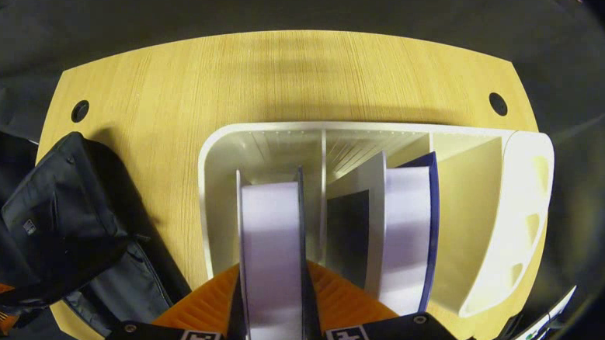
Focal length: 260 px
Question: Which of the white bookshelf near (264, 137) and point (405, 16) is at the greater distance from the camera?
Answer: Point (405, 16).

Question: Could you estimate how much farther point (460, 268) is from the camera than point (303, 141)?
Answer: About 2.9 centimeters.

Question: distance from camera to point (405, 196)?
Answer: About 11.4 centimeters.

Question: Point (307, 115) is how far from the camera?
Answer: About 35.4 centimeters.

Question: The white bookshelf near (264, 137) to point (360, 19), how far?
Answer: About 32.0 centimeters.

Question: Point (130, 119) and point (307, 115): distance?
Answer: About 29.6 centimeters.

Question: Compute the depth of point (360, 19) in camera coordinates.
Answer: About 32.5 centimeters.

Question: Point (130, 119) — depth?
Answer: About 33.9 centimeters.

